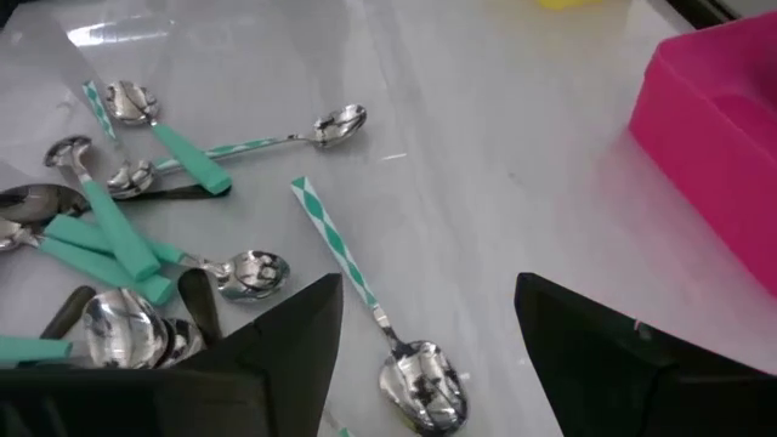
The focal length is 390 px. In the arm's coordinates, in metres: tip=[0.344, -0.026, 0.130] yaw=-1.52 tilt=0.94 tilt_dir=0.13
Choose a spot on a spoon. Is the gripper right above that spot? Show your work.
Spoon: pixel (421, 389)
Going straight down, the gripper lands at: (432, 377)
Error right in the image ≈ -0.005 m
Error up in the image ≈ -0.006 m
Image right, in the arm's axes = (cos(yaw), sin(yaw)) = (cos(-1.52), sin(-1.52)) = (0.051, -0.999)
Image up, in the arm's axes = (-sin(yaw), cos(yaw)) = (0.999, 0.051)
Move = error right × image right + error up × image up = -0.005 × (0.051, -0.999) + (-0.006) × (0.999, 0.051) = (-0.006, 0.005) m
Target = tip + move = (0.344, -0.026) + (-0.006, 0.005) = (0.338, -0.021) m
Distance to move = √((-0.006)² + 0.005²) = 0.008 m
Lined up (within 0.02 m)? 0.008 < 0.02, so yes
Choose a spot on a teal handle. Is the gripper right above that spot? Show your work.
Teal handle: pixel (134, 254)
Going straight down, the gripper lands at: (432, 377)
Error right in the image ≈ -0.192 m
Error up in the image ≈ 0.077 m
Image right, in the arm's axes = (cos(yaw), sin(yaw)) = (cos(-1.52), sin(-1.52)) = (0.051, -0.999)
Image up, in the arm's axes = (-sin(yaw), cos(yaw)) = (0.999, 0.051)
Move = error right × image right + error up × image up = -0.192 × (0.051, -0.999) + 0.077 × (0.999, 0.051) = (0.067, 0.196) m
Target = tip + move = (0.344, -0.026) + (0.067, 0.196) = (0.411, 0.170) m
Distance to move = √(0.067² + 0.196²) = 0.207 m
Lined up (within 0.02 m)? 0.207 ≥ 0.02, so no
